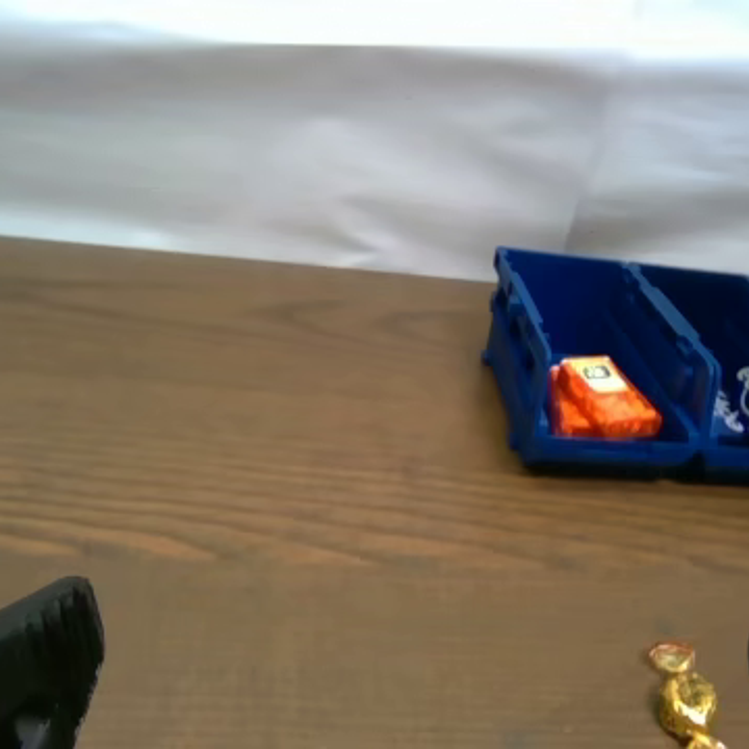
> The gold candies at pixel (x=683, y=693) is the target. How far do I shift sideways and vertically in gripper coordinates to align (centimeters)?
The gripper should go 10.5cm right and 16.9cm down.
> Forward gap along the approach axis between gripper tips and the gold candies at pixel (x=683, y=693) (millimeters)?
127mm along the approach axis.
